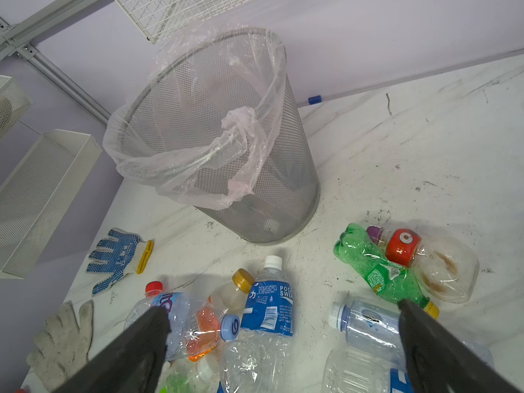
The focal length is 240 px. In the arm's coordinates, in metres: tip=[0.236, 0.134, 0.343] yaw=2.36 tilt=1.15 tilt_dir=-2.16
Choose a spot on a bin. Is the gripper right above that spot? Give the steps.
Bin: pixel (275, 192)
Going straight down, the gripper lands at: (371, 353)
Error right in the picture ≈ -0.079 m
Error up in the picture ≈ 0.180 m
Picture right, in the arm's axes = (cos(yaw), sin(yaw)) = (cos(2.36), sin(2.36)) = (-0.710, 0.704)
Picture up, in the arm's axes = (-sin(yaw), cos(yaw)) = (-0.704, -0.710)
Move = error right * picture right + error up * picture up = -0.079 * (-0.710, 0.704) + 0.180 * (-0.704, -0.710) = (-0.071, -0.183) m
Goal = tip + move = (0.236, 0.134) + (-0.071, -0.183) = (0.165, -0.049) m
Length of the move = sqrt((-0.071)^2 + (-0.183)^2) = 0.196 m
Lined up (within 0.02 m)? 0.196 >= 0.02, so no
